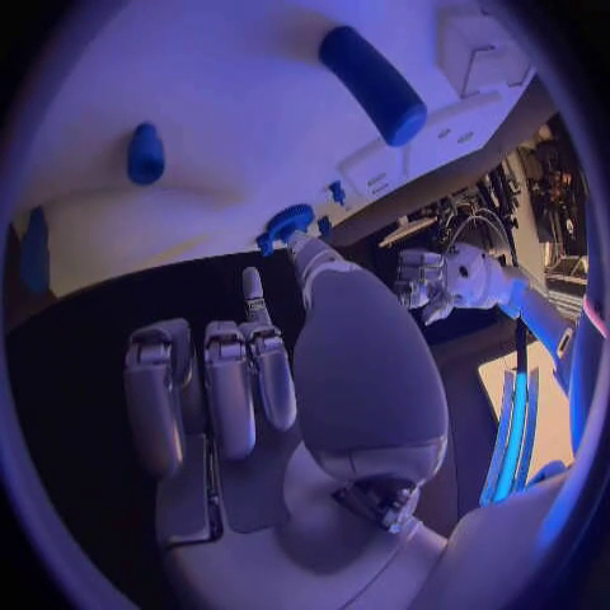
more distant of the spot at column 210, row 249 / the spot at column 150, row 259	the spot at column 210, row 249
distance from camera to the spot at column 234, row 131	5.8 cm
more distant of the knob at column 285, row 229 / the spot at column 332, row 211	the spot at column 332, row 211
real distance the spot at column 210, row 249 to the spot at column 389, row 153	19.7 cm
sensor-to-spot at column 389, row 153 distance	11.8 cm
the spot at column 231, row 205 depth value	12.0 cm
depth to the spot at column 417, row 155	13.2 cm
